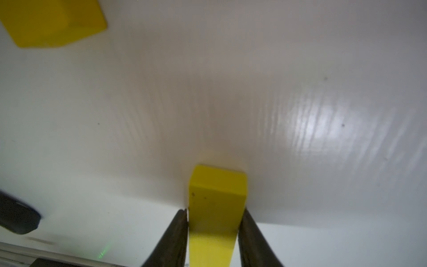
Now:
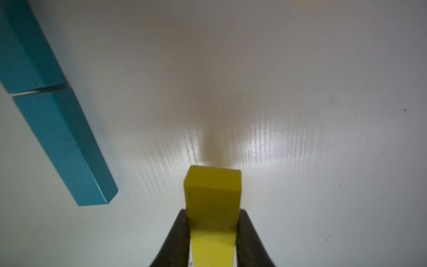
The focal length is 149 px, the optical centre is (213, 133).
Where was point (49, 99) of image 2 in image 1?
out of view
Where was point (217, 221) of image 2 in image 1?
moved
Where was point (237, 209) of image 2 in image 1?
on the gripper
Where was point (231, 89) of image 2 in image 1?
out of view
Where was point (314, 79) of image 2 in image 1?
out of view
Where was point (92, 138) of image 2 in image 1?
out of view
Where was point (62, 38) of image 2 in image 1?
out of view
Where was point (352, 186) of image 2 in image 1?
out of view
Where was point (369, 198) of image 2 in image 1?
out of view
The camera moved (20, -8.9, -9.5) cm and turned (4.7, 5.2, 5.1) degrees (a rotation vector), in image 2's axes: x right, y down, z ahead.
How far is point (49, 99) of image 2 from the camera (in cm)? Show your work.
Match in image 1: out of view, so can't triangulate
Depth by eye ~ 9.4 cm
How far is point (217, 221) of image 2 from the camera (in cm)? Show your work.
Match in image 1: it moved, so can't triangulate
Depth by eye ~ 8.1 cm
